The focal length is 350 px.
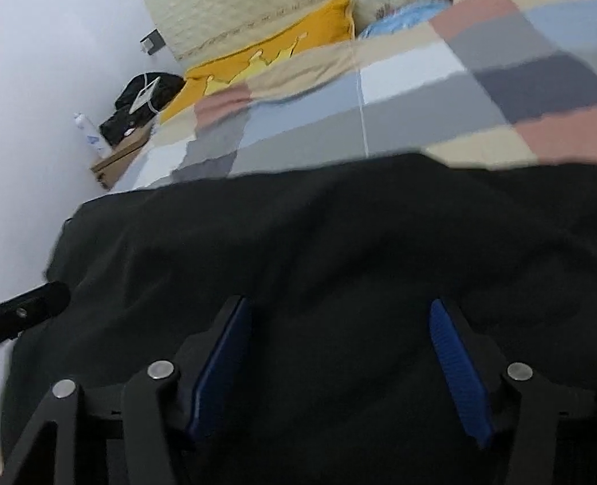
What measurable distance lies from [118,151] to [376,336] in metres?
1.34

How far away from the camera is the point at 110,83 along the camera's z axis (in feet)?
4.48

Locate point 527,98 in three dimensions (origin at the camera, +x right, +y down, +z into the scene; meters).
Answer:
(0.297, -0.185, 0.362)

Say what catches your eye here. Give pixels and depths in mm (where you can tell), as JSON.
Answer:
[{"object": "black garment", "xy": [343, 234]}, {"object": "checked bed", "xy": [572, 91], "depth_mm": 327}]

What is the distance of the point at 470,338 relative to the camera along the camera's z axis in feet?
0.28

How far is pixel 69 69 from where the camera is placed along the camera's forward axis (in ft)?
3.81

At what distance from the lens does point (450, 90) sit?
455 mm

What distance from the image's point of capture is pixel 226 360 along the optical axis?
9.4 centimetres

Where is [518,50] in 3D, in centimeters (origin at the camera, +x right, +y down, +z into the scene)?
(35.1, -30.8, 42.9)

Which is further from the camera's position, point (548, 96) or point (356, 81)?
point (356, 81)

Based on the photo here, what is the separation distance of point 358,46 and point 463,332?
75.5 cm

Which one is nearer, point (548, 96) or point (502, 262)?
point (502, 262)

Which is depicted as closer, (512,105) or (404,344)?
(404,344)

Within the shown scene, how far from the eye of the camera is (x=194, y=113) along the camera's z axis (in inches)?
33.91

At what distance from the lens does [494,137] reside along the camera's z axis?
1.169 ft

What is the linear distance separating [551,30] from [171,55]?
1.37 metres

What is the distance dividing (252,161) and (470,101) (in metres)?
0.37

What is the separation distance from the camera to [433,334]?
0.347 feet
